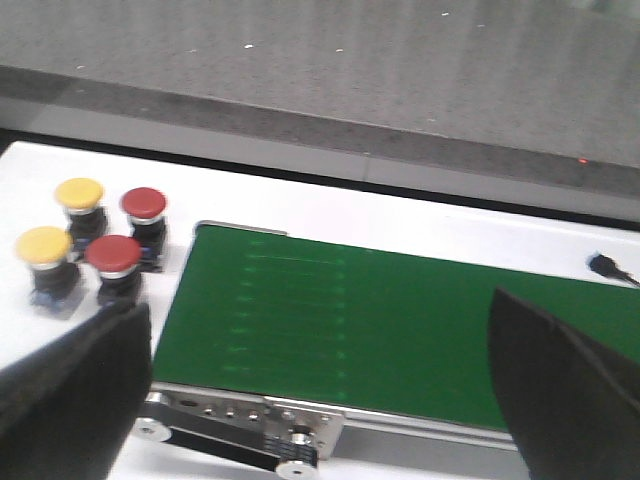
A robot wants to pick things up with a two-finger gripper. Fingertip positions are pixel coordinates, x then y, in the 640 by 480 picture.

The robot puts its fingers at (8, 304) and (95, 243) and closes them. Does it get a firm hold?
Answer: Yes

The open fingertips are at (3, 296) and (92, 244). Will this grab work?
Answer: Yes

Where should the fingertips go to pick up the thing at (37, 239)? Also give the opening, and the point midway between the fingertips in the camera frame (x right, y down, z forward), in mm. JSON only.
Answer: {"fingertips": [[17, 290], [80, 249]], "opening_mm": 57, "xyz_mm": [-215, 39, 396]}

